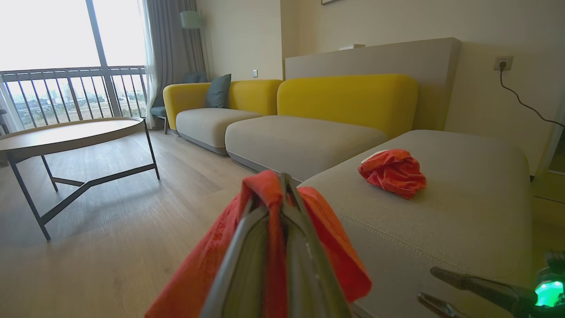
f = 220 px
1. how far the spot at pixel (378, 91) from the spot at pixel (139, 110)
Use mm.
approx. 3368 mm
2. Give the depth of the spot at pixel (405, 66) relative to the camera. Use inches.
approx. 55.0 in
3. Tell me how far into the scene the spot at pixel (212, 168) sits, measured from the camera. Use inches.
approx. 68.2 in
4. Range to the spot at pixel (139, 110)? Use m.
approx. 3.245 m
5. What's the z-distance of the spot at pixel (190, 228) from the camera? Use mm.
approx. 1052 mm
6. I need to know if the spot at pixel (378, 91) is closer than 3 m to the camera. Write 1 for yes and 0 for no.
1
